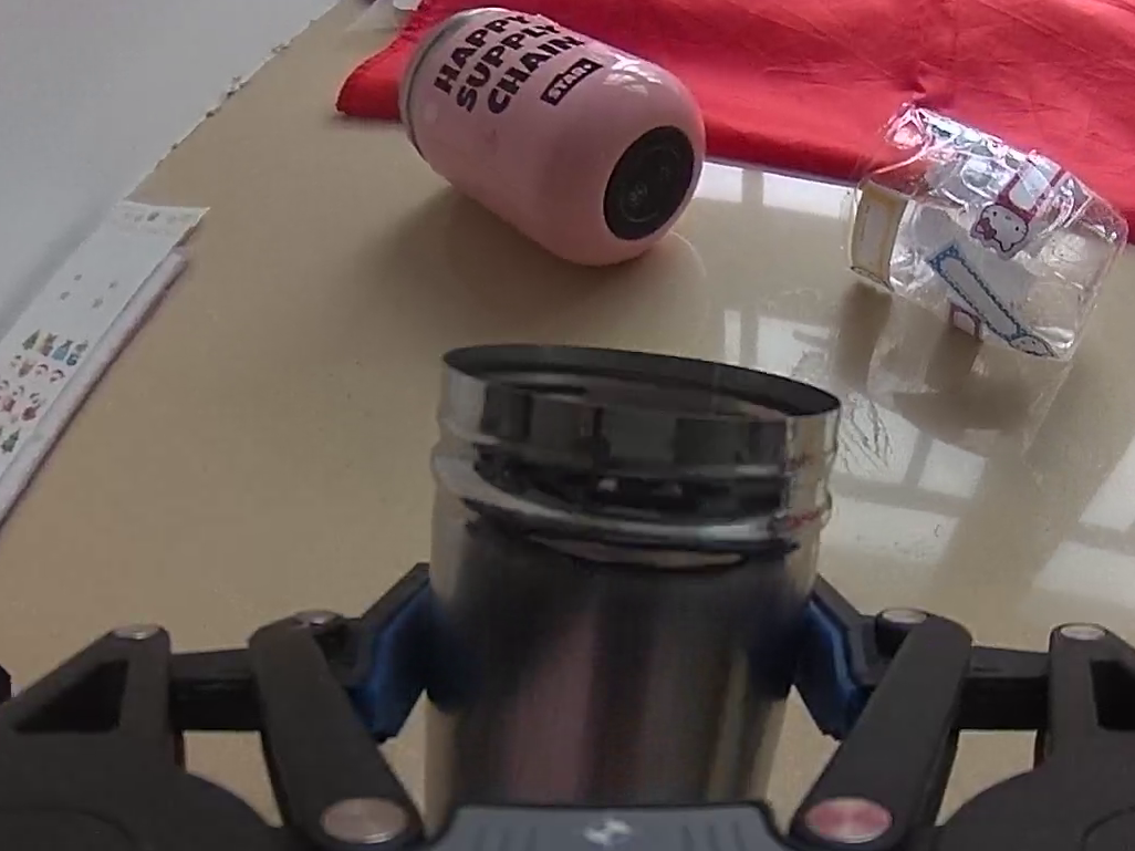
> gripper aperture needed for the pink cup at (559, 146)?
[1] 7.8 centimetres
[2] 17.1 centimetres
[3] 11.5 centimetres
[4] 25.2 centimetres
[1]
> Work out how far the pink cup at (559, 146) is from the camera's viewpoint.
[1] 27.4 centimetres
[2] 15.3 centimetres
[1]
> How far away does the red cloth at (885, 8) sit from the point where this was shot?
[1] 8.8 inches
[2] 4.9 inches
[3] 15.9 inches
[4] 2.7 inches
[3]
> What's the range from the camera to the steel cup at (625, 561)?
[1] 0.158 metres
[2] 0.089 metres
[2]
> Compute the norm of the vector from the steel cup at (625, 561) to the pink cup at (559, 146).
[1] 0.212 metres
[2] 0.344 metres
[1]
